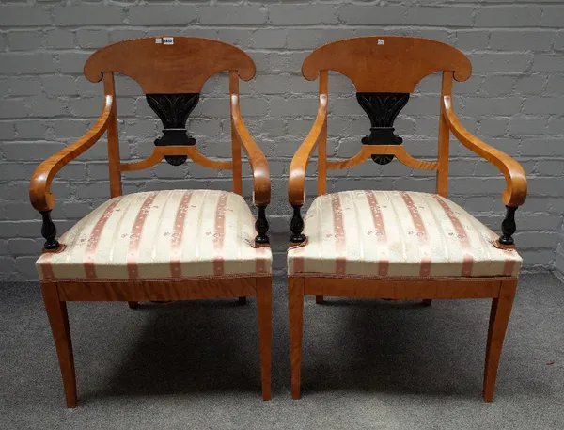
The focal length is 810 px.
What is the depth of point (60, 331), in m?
2.00
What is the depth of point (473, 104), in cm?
255.0
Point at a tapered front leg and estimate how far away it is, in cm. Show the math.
Location: (61, 339)
Edge pixels: (50, 282), (74, 406)
Apparent span = √((74 − 50)² + (406 − 282)²) = 126 px
True span ≈ 31.1 cm
Distance from the camera = focal length × true span / apparent span = 810 × 31.1 / 126 = 199.9 cm
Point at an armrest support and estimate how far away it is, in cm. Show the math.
Location: (54, 167)
Edge pixels: (44, 247), (106, 95)
Apparent span = √((106 − 44)² + (247 − 95)²) = 164 px
True span ≈ 39.0 cm
Distance from the camera = focal length × true span / apparent span = 810 × 39.0 / 164 = 192.6 cm
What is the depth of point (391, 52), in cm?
221.8
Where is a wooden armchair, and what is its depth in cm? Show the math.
Location: (160, 220)
Edge pixels: (72, 406), (188, 39)
Apparent span = √((188 − 72)² + (406 − 39)²) = 385 px
True span ≈ 93.6 cm
Distance from the camera = focal length × true span / apparent span = 810 × 93.6 / 385 = 196.9 cm
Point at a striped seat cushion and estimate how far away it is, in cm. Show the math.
Location: (160, 239)
Edge pixels: (38, 260), (254, 231)
Apparent span = √((254 − 38)² + (260 − 231)²) = 218 px
True span ≈ 52.2 cm
Distance from the camera = focal length × true span / apparent span = 810 × 52.2 / 218 = 194.0 cm
